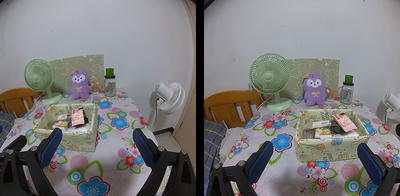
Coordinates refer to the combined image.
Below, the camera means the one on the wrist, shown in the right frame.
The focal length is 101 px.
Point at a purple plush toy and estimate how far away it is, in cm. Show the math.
Position in the image: (314, 89)
Endpoints: (304, 90), (325, 87)
Apparent span = sqrt((325 - 304)^2 + (90 - 87)^2) = 21 px
Actual span: about 12.9 cm
Depth = focal length * actual span / apparent span = 101 * 12.9 / 21 = 62.0 cm
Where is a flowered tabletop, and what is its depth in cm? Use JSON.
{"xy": [283, 177], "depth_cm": 22.6}
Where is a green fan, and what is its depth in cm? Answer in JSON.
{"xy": [270, 80], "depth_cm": 42.8}
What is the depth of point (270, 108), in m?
0.560
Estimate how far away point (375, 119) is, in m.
0.472
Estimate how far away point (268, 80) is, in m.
0.423
